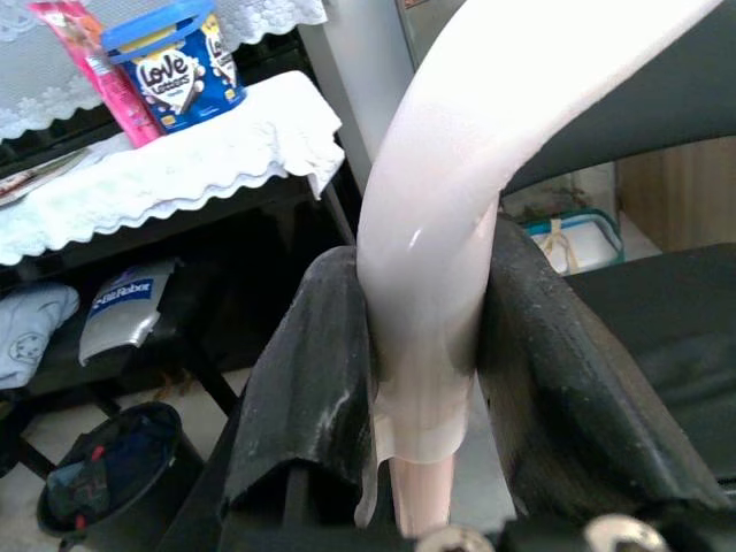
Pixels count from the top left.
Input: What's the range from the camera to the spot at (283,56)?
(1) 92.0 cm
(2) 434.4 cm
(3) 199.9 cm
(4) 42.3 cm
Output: (1) 92.0 cm
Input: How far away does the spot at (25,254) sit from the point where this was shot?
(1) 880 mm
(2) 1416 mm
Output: (1) 880 mm
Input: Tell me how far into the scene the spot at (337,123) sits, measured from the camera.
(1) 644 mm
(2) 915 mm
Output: (2) 915 mm
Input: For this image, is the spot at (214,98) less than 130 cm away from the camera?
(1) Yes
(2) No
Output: (1) Yes
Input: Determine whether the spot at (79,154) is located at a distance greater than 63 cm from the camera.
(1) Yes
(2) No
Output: (1) Yes
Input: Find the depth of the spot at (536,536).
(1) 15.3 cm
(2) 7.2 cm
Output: (2) 7.2 cm
